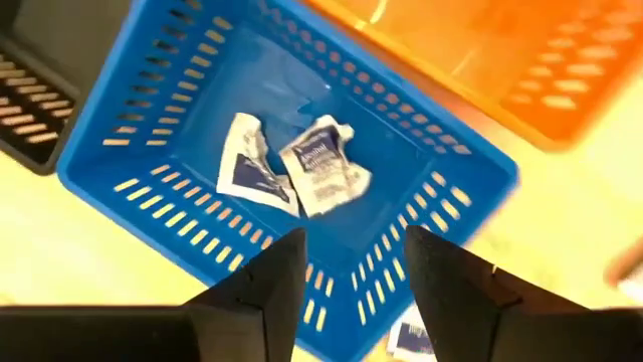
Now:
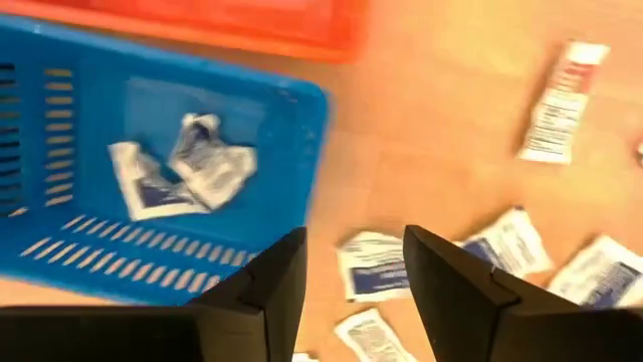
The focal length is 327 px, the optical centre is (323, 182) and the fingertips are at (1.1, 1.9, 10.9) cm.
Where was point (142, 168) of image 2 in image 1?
[256, 147]
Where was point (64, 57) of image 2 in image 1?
[233, 12]
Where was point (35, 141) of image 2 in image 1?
[172, 80]
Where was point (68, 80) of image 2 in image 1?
[223, 33]
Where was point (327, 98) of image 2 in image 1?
[516, 176]
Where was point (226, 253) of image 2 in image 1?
[308, 270]
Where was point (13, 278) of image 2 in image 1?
[97, 206]
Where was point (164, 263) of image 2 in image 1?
[228, 243]
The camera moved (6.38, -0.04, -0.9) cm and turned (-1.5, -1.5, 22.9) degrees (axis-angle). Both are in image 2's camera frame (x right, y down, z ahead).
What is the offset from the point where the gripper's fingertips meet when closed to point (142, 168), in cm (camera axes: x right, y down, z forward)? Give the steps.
In image 1: (256, 147)
Lens distortion: small
With the camera's turn undone = (256, 147) rotated by (1.5, 1.5, -22.9) degrees = (255, 166)
Disparity in x = 255 − 142 = 113 px
Pixels from centre = 255 − 323 = -68 px
Depth = (focal length × move right − pixels from centre × move ahead) / disparity = (327 × 6.38 − (-68) × (-0.9)) / 113 = (2086.26 − 61.2) / 113 = 2025.06 / 113 = 17.9 cm
Right of the camera = (x − centre x) × depth / focal length = (142 − 323) × 17.9 / 327 = -9.9 cm
Down from the camera = (y − centre y) × depth / focal length = (168 − 182) × 17.9 / 327 = -0.8 cm
From the fingertips = (right, down, depth) − fingertips = (-9.9, -0.8, 17.9) − (1.1, 1.9, 10.9) = (-11.0, -2.7, 7.0) cm
Would the fingertips close on that exact spot? no
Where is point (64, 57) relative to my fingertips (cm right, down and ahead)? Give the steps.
In image 1: (233, 12)
Lens distortion: small
With the camera's turn undone = (233, 12) rotated by (1.5, 1.5, -22.9) degrees = (180, 50)
Disparity in x = 180 − 64 = 116 px
Pixels from centre = 180 − 323 = -143 px
Depth = (focal length × move right − pixels from centre × move ahead) / disparity = (327 × 6.38 − (-143) × (-0.9)) / 116 = (2086.26 − 128.7) / 116 = 1957.56 / 116 = 16.9 cm
Right of the camera ≈ -13.6 cm
Down from the camera ≈ -6.6 cm
From the fingertips = (right, down, depth) − fingertips = (-13.6, -6.6, 16.9) − (1.1, 1.9, 10.9) = (-14.7, -8.5, 6.0) cm
Would the fingertips close on that exact spot? no
